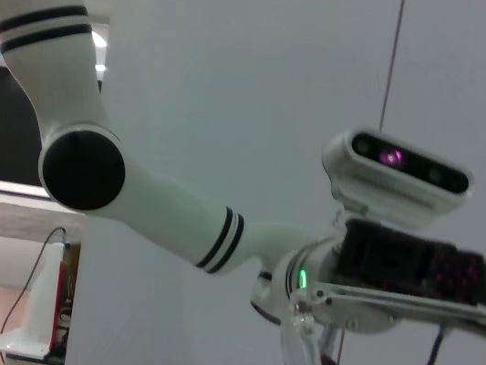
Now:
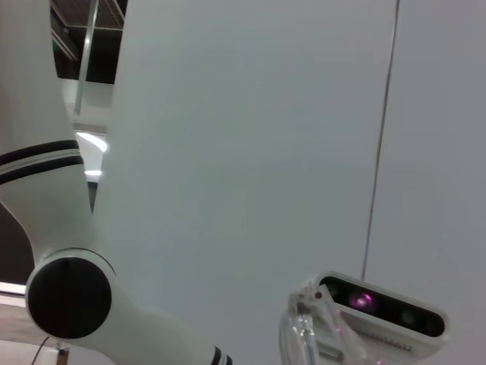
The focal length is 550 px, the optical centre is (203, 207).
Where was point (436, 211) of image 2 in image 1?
[452, 100]
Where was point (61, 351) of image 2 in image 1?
[67, 245]
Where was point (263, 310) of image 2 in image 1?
[273, 200]
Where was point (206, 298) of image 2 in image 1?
[216, 189]
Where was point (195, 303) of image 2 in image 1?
[205, 193]
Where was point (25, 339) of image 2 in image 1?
[28, 237]
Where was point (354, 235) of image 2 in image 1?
[367, 125]
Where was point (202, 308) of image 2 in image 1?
[212, 199]
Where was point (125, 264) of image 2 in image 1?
[134, 154]
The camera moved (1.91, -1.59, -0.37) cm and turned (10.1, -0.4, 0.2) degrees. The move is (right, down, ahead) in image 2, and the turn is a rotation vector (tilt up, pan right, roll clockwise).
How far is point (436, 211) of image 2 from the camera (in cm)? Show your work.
In image 1: (452, 100)
Lens distortion: small
With the camera's turn undone = (452, 100) rotated by (-10.1, 0.4, -0.2) degrees = (452, 197)
Parallax in x = 452 − 436 = 16 px
Pixels from centre = 452 − 203 = 249 px
Depth = (focal length × move right − pixels from centre × move ahead) / parallax = (550 × 1.91 − 249 × (-0.37)) / 16 = (1050.5 − (-92.13)) / 16 = 1142.63 / 16 = 71.4 cm
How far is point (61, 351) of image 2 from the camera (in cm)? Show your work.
In image 1: (67, 245)
Lens distortion: small
With the camera's turn undone = (67, 245) rotated by (-10.1, 0.4, -0.2) degrees = (68, 345)
Parallax in x = 68 − 61 = 7 px, too small to triangulate
Depth ≈ 203.4 cm
